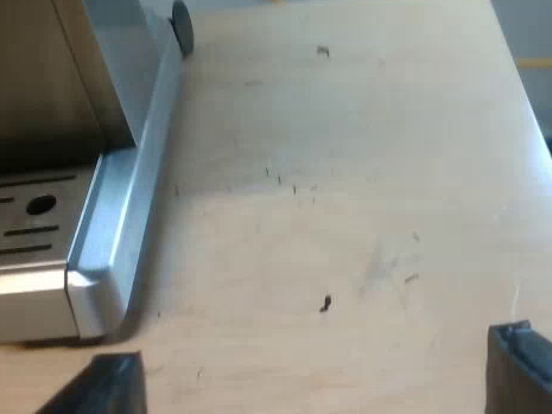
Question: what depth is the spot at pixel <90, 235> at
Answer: 44.2 centimeters

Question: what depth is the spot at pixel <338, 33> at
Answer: 68.3 centimeters

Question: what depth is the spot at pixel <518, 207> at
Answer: 48.3 centimeters

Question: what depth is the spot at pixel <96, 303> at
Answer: 42.4 centimeters

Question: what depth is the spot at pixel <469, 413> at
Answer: 37.7 centimeters

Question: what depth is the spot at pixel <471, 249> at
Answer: 46.1 centimeters

